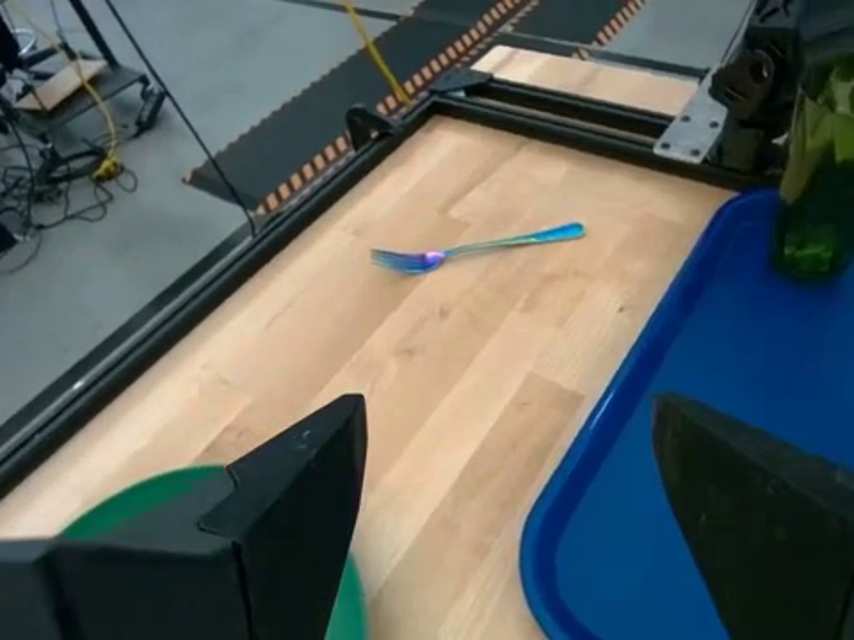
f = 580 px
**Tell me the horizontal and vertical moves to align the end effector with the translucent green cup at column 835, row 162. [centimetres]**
Right by 24.7 cm; up by 2.7 cm

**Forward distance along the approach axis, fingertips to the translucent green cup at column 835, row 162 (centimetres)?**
Around 30.8 cm

